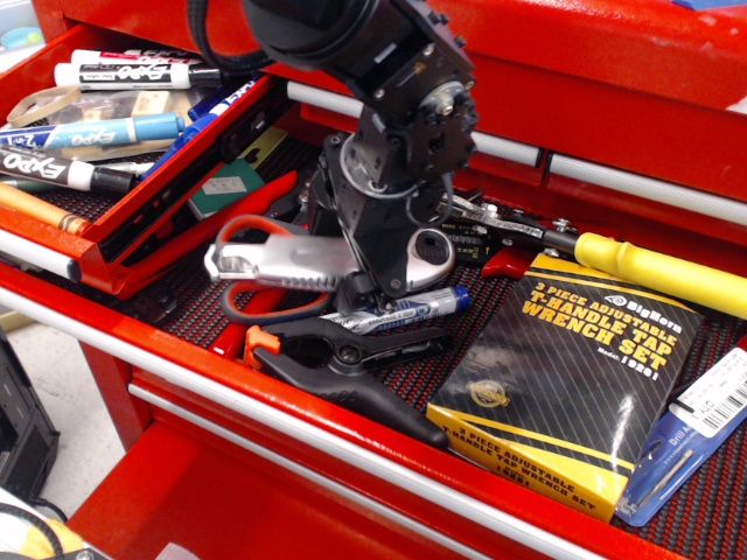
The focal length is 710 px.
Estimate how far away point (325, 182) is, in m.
0.391
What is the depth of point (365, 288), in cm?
36.6
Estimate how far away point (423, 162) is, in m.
0.298
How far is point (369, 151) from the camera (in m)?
0.313
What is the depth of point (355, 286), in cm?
36.7
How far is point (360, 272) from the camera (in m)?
0.382
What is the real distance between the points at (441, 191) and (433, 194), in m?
0.004
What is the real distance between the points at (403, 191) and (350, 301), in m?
0.078
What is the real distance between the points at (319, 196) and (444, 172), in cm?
9.6
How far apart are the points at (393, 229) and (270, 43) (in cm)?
16.9
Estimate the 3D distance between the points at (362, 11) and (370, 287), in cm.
18.8
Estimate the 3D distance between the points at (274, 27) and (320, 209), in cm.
20.2
